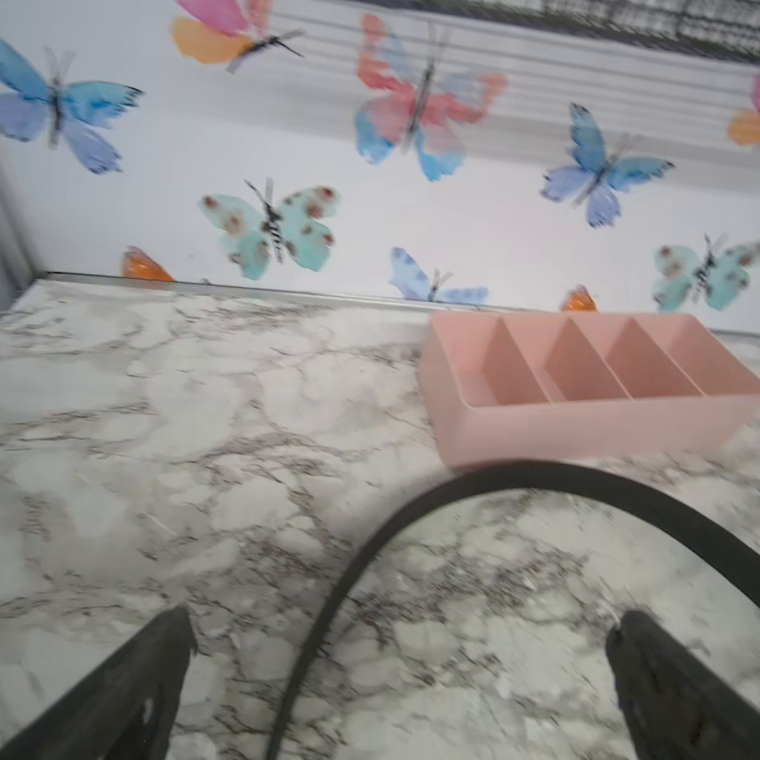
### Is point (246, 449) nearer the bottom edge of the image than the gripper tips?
No

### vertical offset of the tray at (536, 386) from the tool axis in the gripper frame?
Down: 6.5 centimetres

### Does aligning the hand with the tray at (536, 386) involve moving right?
Yes

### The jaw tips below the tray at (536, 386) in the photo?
Yes

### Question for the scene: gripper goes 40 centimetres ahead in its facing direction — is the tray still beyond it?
No

